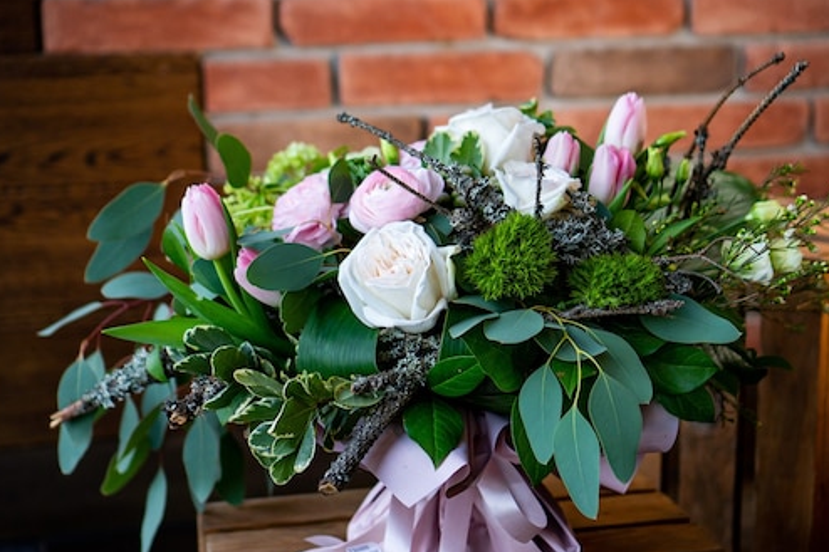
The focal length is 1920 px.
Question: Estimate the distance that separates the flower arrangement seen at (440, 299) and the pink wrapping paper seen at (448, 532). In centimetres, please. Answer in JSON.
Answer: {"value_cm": 16.5}

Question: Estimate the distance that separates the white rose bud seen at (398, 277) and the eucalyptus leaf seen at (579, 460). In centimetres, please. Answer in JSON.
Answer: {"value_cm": 15.3}

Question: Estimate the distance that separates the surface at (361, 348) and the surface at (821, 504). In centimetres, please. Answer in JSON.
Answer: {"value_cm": 49.8}

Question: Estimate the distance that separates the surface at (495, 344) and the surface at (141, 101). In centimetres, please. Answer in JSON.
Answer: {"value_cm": 74.2}

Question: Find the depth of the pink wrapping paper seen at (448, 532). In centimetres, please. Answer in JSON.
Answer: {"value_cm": 122.9}

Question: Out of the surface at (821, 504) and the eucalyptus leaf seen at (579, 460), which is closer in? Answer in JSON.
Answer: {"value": "eucalyptus leaf seen at (579, 460)"}

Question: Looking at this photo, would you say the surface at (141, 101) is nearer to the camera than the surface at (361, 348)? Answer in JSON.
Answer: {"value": false}

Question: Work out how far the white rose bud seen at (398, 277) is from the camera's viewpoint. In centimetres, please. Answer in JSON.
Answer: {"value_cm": 113.8}

